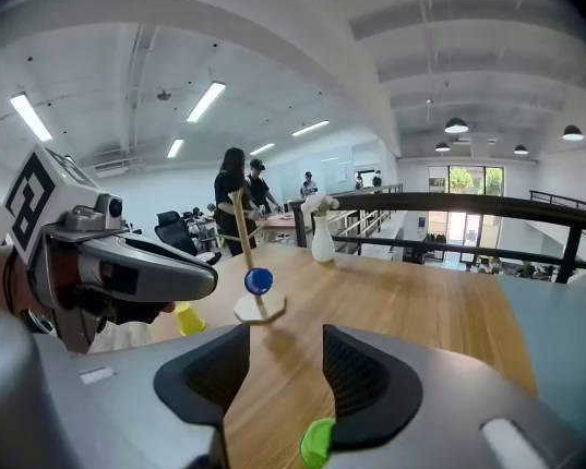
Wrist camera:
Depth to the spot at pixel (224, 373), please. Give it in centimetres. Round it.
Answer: Roughly 7 cm.
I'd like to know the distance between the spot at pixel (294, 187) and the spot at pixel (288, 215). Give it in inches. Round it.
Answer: Roughly 168 in.
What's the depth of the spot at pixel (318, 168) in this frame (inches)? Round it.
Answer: Roughly 218 in.
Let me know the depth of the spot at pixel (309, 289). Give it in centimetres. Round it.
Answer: Roughly 53 cm.
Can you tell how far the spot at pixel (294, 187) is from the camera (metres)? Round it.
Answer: Roughly 6.19 m.
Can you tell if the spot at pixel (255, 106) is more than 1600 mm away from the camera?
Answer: Yes.
